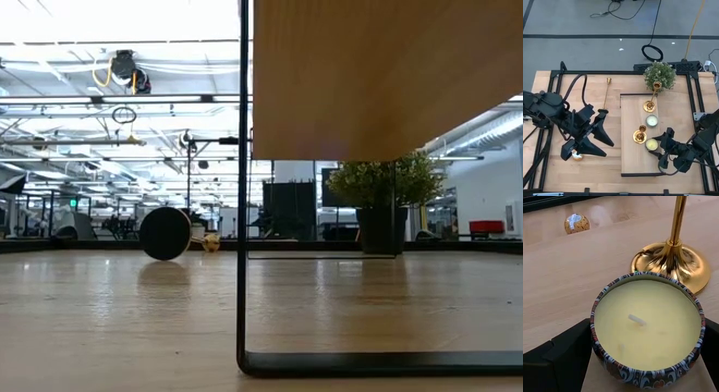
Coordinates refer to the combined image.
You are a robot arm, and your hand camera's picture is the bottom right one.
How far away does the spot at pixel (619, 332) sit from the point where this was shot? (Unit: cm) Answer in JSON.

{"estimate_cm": 9.4}

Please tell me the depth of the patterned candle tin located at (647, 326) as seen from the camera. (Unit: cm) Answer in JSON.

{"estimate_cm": 9.5}

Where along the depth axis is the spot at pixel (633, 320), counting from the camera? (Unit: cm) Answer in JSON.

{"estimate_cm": 9.7}

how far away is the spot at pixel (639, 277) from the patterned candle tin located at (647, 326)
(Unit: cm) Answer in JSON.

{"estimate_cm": 3.0}

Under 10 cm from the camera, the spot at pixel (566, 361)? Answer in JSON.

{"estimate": true}

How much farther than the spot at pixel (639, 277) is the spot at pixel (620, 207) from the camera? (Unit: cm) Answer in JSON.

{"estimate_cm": 35.7}

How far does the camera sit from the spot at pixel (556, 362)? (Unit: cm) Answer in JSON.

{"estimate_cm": 6.1}

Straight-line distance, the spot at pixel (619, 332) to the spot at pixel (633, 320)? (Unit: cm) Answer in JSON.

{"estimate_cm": 1.0}

